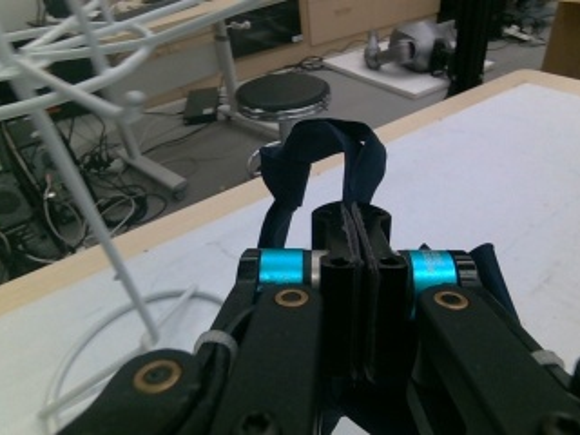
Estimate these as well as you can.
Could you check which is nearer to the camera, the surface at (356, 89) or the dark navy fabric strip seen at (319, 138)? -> the dark navy fabric strip seen at (319, 138)
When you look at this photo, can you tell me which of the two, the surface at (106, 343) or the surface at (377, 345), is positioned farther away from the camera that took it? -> the surface at (106, 343)
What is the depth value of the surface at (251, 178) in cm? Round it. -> 171 cm
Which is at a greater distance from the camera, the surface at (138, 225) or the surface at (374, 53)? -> the surface at (374, 53)
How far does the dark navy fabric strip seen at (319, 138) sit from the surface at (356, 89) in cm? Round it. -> 250 cm
